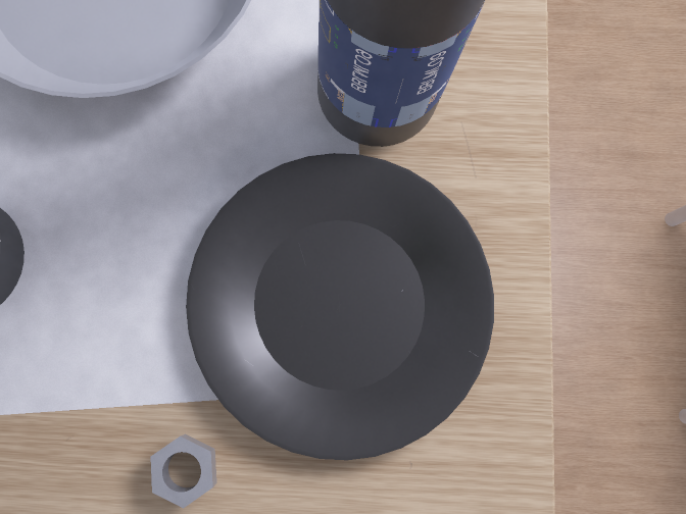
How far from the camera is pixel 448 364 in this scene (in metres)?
0.483

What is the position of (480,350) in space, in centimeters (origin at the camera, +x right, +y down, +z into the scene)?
(9.0, 6.1, 48.1)

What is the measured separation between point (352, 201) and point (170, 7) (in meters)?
0.197

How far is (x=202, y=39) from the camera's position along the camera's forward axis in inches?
20.66

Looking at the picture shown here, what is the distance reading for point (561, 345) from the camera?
1412 millimetres

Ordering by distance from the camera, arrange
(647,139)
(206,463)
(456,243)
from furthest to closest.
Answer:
1. (647,139)
2. (456,243)
3. (206,463)

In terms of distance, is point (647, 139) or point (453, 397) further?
point (647, 139)

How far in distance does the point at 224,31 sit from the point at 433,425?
295 mm

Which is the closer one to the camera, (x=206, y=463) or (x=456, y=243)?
(x=206, y=463)

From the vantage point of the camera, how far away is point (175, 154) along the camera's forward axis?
513 mm

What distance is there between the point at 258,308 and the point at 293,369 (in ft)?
0.156

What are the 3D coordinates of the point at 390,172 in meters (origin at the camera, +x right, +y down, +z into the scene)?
(0.032, -0.058, 0.499)

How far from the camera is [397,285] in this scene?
0.500 meters

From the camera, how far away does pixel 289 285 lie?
0.497 m

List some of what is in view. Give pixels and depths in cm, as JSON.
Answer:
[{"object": "nut", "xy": [164, 479], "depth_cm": 46.0}, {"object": "plate", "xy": [340, 306], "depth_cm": 49.6}]

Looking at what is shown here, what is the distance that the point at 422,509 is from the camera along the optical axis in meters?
0.480

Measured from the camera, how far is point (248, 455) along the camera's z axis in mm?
481

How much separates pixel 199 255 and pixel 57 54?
0.186 meters
